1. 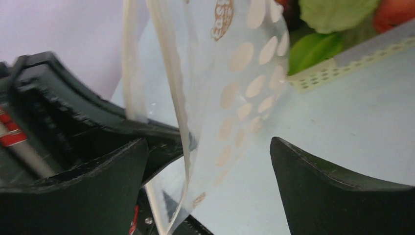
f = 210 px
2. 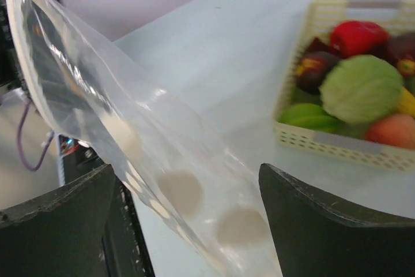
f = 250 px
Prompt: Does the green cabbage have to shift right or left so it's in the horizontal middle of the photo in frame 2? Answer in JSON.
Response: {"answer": "left"}

